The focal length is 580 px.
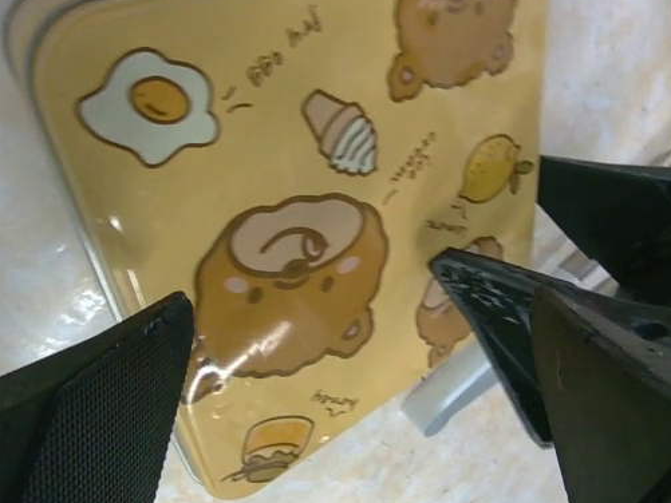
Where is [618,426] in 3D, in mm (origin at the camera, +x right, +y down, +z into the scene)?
(48, 30, 98)

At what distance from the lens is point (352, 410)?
0.241 m

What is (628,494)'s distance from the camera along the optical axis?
3.73 inches

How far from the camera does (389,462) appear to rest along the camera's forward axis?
40.0 centimetres

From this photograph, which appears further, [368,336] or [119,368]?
[368,336]

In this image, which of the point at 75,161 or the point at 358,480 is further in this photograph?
the point at 358,480

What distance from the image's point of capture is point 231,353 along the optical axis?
194 mm

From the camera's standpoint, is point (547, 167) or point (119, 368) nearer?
point (119, 368)

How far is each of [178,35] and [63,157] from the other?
41 mm

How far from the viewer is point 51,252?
22.0 cm

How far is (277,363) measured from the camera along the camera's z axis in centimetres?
20.7

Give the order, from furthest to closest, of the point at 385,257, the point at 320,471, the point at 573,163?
1. the point at 320,471
2. the point at 573,163
3. the point at 385,257

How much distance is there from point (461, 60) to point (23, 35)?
14.4cm

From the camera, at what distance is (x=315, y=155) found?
0.181 metres

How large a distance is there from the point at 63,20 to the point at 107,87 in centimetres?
1.7

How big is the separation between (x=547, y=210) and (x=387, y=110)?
0.406 ft

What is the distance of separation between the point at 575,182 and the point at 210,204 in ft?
0.573

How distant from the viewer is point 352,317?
0.719 ft

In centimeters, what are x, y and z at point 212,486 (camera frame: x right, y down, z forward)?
(-4.4, 8.5, 21.4)

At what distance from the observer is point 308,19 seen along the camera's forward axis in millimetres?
161

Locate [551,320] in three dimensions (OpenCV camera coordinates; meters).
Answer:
(0.050, 0.016, 0.131)

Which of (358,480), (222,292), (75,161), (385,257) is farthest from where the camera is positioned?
(358,480)
